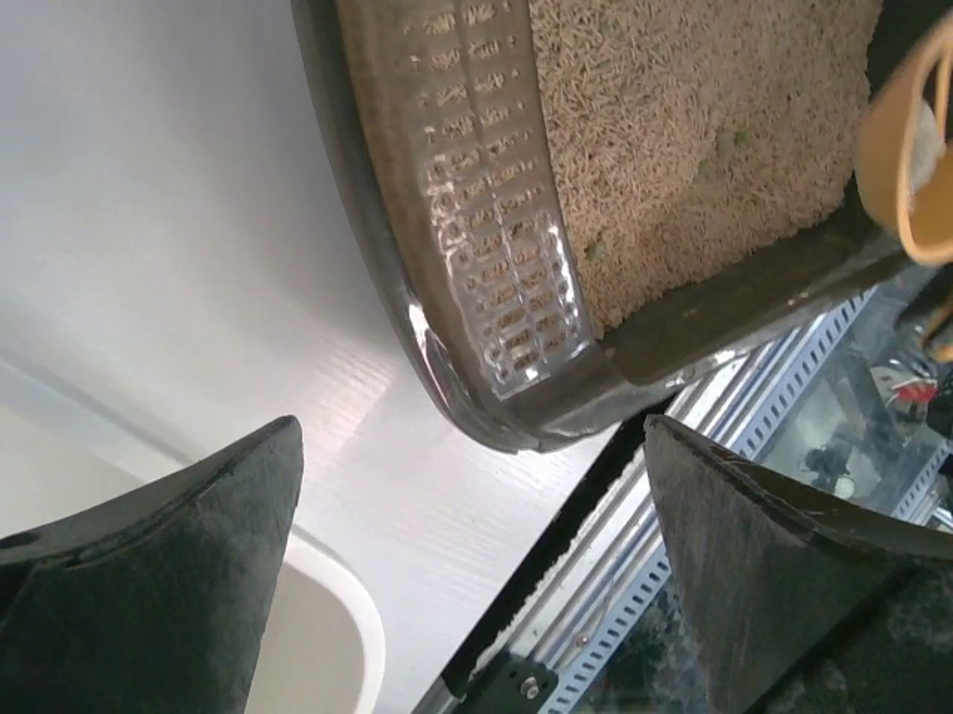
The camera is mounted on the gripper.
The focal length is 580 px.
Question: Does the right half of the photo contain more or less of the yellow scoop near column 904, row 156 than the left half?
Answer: more

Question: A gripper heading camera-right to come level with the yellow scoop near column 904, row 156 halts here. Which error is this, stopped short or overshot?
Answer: stopped short

